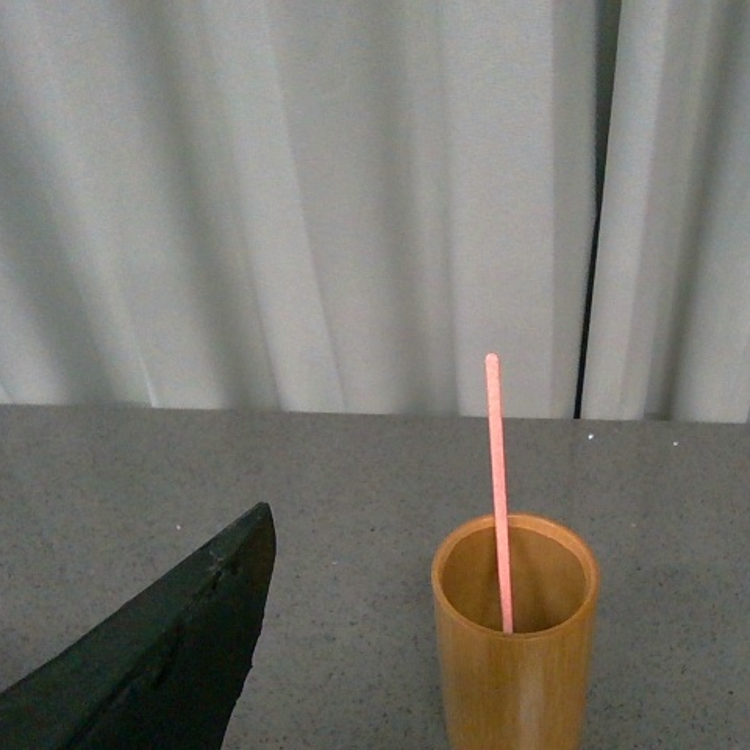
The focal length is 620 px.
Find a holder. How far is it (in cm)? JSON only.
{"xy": [516, 657], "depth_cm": 27.0}
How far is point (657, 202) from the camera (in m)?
0.527
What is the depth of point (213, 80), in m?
0.526
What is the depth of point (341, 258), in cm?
57.6
